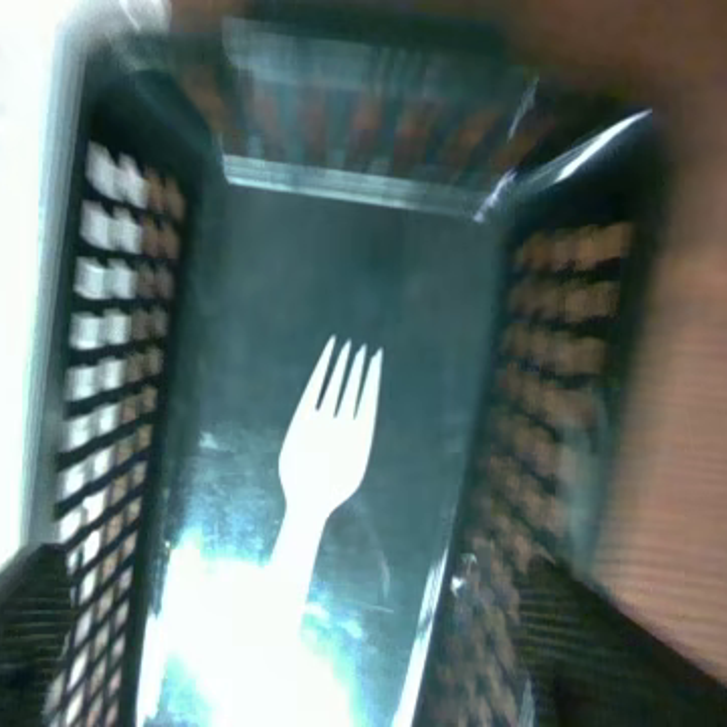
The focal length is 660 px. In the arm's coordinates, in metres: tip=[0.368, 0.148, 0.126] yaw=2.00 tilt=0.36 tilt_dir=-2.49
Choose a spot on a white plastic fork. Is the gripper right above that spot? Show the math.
White plastic fork: at (330, 431)
Going straight down, the gripper lands at: (324, 434)
Gap right in the image ≈ 0.002 m
Gap up in the image ≈ 0.001 m
Image right, in the arm's axes = (cos(yaw), sin(yaw)) = (cos(2.00), sin(2.00)) = (-0.416, 0.909)
Image up, in the arm's axes = (-sin(yaw), cos(yaw)) = (-0.909, -0.416)
Move = gap right · image right + gap up · image up = 0.002 · (-0.416, 0.909) + 0.001 · (-0.909, -0.416) = (-0.002, 0.001) m
Goal = tip + move = (0.368, 0.148) + (-0.002, 0.001) = (0.366, 0.149) m
Distance to move = √((-0.002)² + 0.001²) = 0.002 m
Lined up (within 0.02 m)? 0.002 < 0.02, so yes
